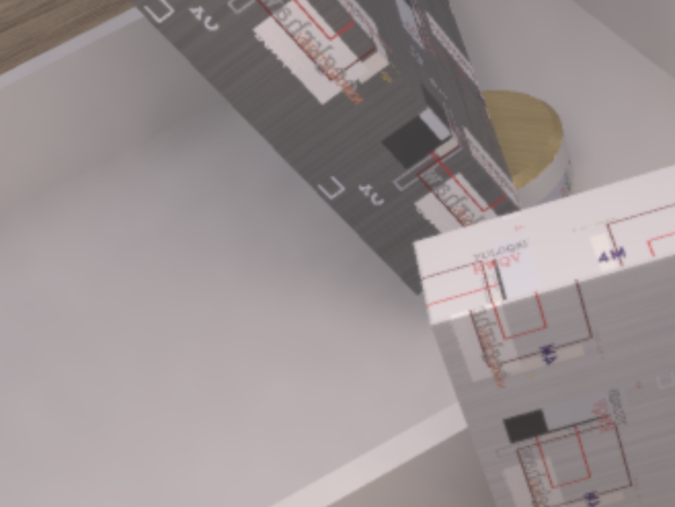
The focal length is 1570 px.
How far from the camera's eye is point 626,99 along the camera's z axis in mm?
808

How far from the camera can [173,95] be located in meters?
0.904

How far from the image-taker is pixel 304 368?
731mm

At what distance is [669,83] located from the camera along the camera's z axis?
80.7 centimetres

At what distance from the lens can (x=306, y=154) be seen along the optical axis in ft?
2.094

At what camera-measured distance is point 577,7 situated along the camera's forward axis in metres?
0.882

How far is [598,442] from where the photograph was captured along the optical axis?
0.504 m

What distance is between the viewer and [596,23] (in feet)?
2.838

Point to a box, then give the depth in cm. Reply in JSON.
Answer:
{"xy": [608, 407], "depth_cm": 49.4}
